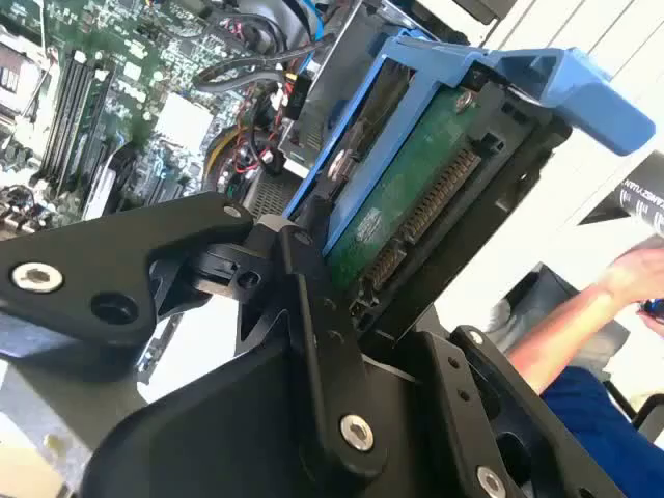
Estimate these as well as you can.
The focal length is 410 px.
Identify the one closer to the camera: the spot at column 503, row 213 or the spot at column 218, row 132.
spot at column 503, row 213

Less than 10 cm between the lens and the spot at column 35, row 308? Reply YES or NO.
YES

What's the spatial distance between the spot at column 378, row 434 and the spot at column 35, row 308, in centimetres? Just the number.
5.6

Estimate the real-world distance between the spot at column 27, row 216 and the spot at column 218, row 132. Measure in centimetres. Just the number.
23.9

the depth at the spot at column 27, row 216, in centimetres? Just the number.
44.9

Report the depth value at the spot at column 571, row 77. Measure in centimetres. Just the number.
7.5

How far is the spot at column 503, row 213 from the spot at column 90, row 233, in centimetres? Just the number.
8.8

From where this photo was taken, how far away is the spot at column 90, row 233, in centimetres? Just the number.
7.9

